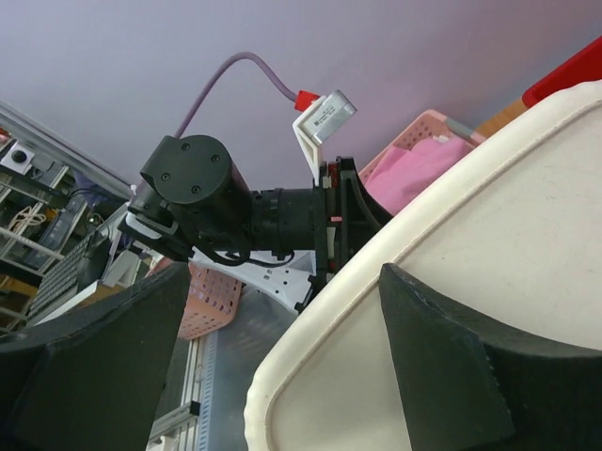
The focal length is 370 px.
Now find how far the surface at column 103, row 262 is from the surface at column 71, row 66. roughly 33.6 centimetres
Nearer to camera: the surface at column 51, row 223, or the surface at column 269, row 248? the surface at column 269, row 248
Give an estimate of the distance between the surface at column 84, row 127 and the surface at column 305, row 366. roughly 70.4 centimetres
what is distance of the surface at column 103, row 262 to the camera roughly 64.5 centimetres
